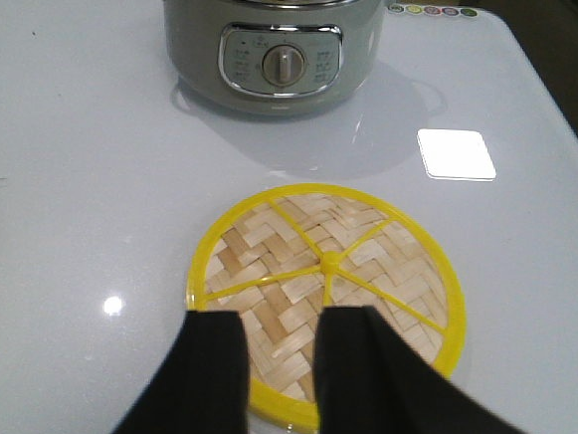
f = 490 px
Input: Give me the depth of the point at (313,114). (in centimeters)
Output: 55.9 cm.
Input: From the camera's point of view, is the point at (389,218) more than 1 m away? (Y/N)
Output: N.
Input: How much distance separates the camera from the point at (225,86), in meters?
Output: 0.496 m.
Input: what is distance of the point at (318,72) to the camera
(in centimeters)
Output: 48.2 cm.
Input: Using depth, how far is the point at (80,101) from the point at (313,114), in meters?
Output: 0.262 m.
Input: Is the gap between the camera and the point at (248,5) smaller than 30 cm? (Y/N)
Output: N.
